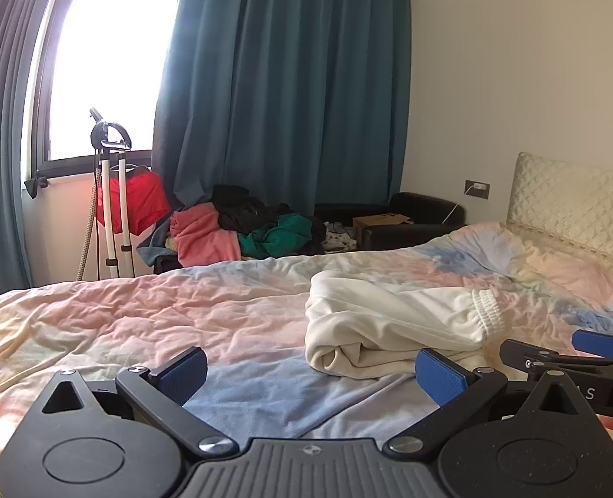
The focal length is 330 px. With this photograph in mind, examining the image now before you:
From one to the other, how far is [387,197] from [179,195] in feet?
4.532

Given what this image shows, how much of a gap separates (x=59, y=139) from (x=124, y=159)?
701 millimetres

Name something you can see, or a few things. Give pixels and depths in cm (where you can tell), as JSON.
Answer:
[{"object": "curtains", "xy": [283, 113], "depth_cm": 172.4}, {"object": "bed", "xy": [135, 317], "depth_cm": 54.9}, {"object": "window", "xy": [105, 65]}]

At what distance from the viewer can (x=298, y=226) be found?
143.6cm

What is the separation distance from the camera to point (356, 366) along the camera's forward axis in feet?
1.532

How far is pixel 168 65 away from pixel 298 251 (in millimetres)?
1198

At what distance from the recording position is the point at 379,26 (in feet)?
5.791

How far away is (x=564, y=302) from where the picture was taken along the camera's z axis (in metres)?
0.686

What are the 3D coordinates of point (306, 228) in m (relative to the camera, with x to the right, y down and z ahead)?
(-0.001, -0.088, 1.438)

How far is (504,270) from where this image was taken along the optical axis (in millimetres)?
910

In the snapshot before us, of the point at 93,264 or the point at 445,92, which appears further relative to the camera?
the point at 445,92

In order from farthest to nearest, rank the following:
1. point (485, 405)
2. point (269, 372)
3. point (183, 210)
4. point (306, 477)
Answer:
point (183, 210)
point (269, 372)
point (485, 405)
point (306, 477)

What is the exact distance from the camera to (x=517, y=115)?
1265 mm

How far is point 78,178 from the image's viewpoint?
1392 millimetres

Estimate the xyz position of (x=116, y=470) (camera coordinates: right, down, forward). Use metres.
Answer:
(-0.037, 0.042, 0.044)

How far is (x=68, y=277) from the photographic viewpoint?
1.469m

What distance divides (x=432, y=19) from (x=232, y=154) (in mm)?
1583
